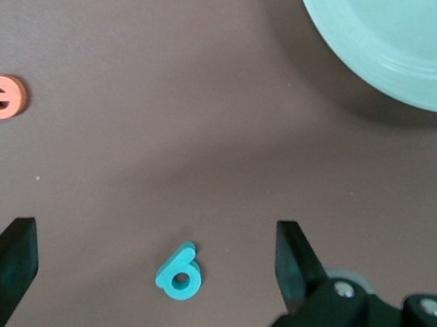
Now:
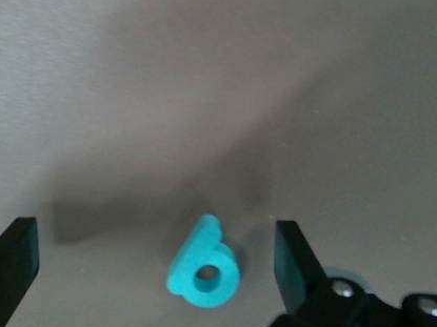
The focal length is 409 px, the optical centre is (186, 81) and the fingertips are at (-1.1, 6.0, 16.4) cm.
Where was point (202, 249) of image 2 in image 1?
[181, 262]
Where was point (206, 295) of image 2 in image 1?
[178, 292]
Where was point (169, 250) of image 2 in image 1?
[159, 260]
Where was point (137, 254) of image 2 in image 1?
[139, 258]
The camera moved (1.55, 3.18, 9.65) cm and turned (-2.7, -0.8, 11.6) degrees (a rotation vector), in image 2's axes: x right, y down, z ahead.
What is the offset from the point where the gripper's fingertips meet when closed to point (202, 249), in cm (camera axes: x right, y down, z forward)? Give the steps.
Same point in image 1: (181, 262)
Lens distortion: small
With the camera's turn undone = (181, 262) rotated by (2.7, 0.8, -11.6) degrees = (221, 236)
Parallax in x = 221 − 202 = 19 px
Pixels from centre = 221 − 186 = 35 px
Depth = (focal length × move right − pixels from centre × move ahead) / parallax = (409 × 1.55 − 35 × 9.65) / 19 = (633.95 − 337.75) / 19 = 296.2 / 19 = 15.6 cm
Right of the camera = (x − centre x) × depth / focal length = (202 − 186) × 15.6 / 409 = 0.6 cm
Down from the camera = (y − centre y) × depth / focal length = (249 − 81) × 15.6 / 409 = 6.4 cm
Offset = (right, down, depth) − fingertips = (0.6, 6.4, 15.6) − (-1.1, 6.0, 16.4) = (1.7, 0.4, -0.8) cm
Would the fingertips close on that exact spot? yes
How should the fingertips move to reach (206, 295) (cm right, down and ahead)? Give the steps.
Same point in image 1: (178, 292)
Lens distortion: small
With the camera's turn undone = (178, 292) rotated by (2.7, 0.8, -11.6) degrees = (224, 265)
Parallax in y = 265 − 295 = -30 px
Pixels from centre = 265 − 81 = 184 px
Depth = (focal length × move down − pixels from centre × move ahead) / parallax = (409 × 3.18 − 184 × 9.65) / (-30) = (1300.62 − 1775.6) / (-30) = -474.98 / (-30) = 15.8 cm
Right of the camera = (x − centre x) × depth / focal length = (206 − 186) × 15.8 / 409 = 0.8 cm
Down from the camera = (y − centre y) × depth / focal length = (295 − 81) × 15.8 / 409 = 8.3 cm
Offset = (right, down, depth) − fingertips = (0.8, 8.3, 15.8) − (-1.1, 6.0, 16.4) = (1.9, 2.3, -0.6) cm
Would the fingertips close on that exact spot? no
